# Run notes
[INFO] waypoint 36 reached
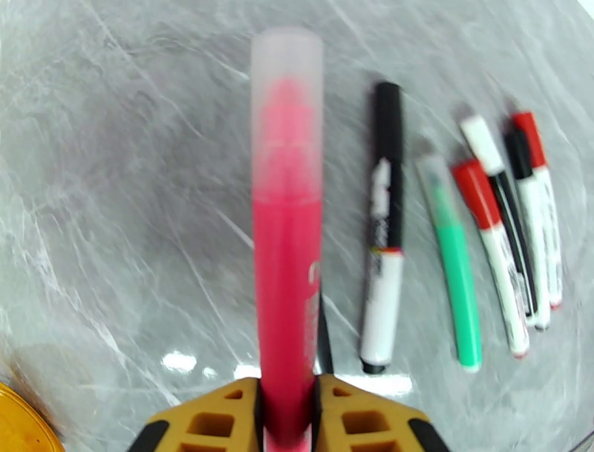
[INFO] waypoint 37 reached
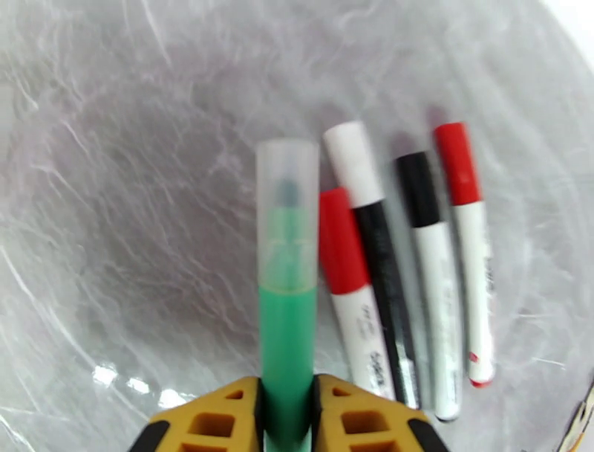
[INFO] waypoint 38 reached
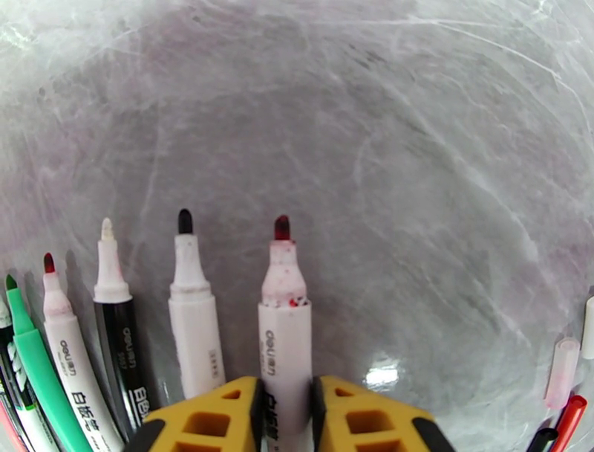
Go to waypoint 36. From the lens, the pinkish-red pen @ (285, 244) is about 6.2 cm away.
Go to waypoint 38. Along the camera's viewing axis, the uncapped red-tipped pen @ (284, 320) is 8.2 cm out.
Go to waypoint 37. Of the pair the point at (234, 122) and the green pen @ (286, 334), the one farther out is the point at (234, 122).
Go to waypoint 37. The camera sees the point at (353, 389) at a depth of 7.7 cm.
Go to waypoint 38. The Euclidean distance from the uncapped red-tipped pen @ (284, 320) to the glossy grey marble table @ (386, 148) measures 6.3 cm.
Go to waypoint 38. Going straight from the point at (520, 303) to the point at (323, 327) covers 8.5 cm.
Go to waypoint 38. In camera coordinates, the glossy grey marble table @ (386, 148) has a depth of 9.7 cm.
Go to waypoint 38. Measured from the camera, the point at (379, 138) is 9.7 cm away.
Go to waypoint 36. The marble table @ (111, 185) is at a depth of 13.5 cm.
